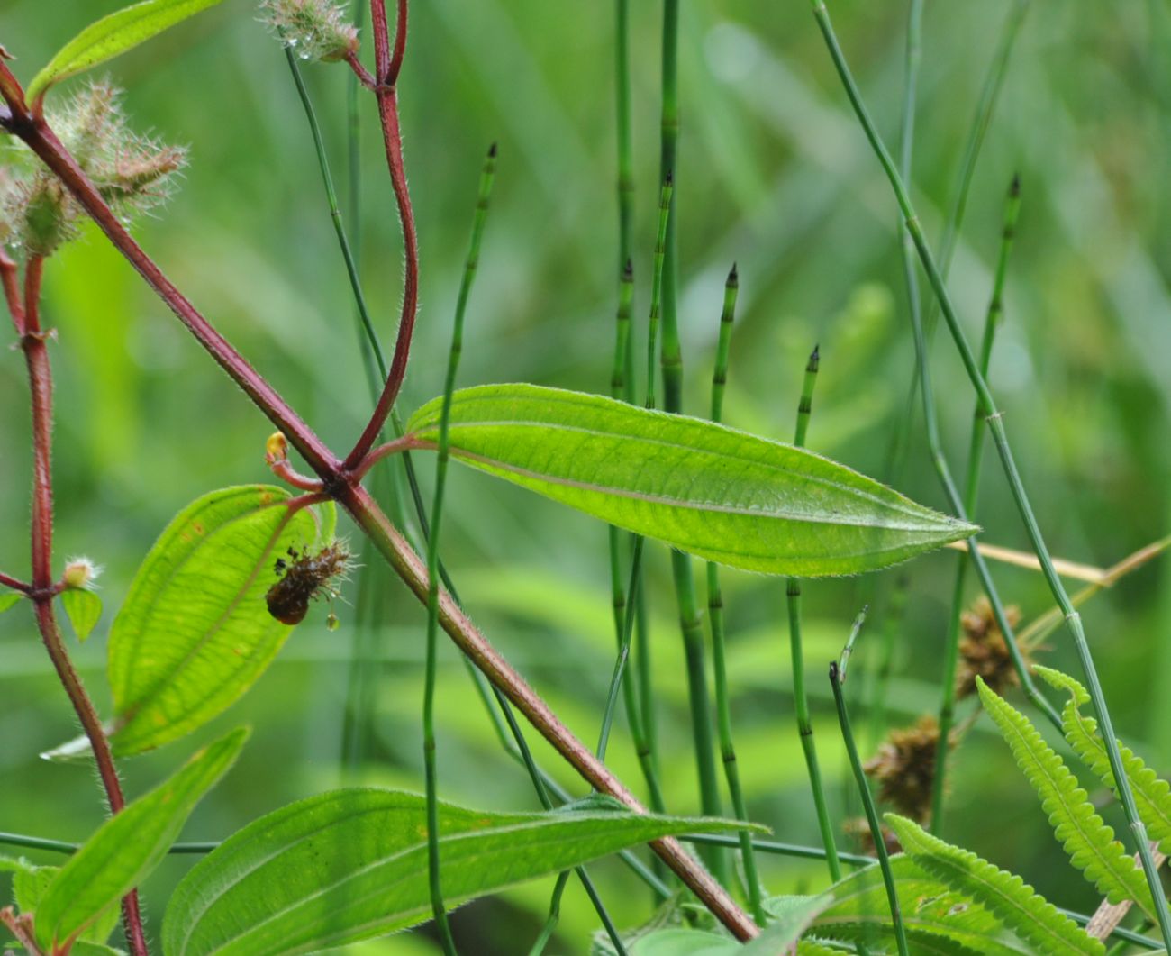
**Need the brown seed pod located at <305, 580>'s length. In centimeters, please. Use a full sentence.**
Based on the photo, the length of the brown seed pod located at <305, 580> is estimated at 1.5 cm.

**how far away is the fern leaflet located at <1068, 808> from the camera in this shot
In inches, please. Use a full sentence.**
The fern leaflet located at <1068, 808> is at a depth of 9.9 in.

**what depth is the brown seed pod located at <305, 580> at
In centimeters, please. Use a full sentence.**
The brown seed pod located at <305, 580> is at a depth of 26.8 cm.

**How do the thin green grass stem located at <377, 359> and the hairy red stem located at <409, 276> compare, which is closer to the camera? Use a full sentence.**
Looking at the thin green grass stem located at <377, 359> and the hairy red stem located at <409, 276>, the camera sits closer to the hairy red stem.

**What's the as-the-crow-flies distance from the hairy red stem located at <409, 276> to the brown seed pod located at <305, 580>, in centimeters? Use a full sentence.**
distance from the hairy red stem located at <409, 276> to the brown seed pod located at <305, 580> is roughly 4.6 cm

